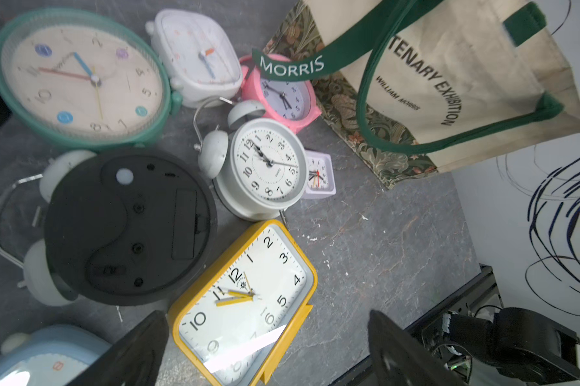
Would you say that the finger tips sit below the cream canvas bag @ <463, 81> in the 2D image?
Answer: yes
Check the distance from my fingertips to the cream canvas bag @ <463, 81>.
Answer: around 300 mm
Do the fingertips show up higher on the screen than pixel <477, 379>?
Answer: yes
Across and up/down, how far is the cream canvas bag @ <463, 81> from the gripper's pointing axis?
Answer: right 209 mm, up 86 mm
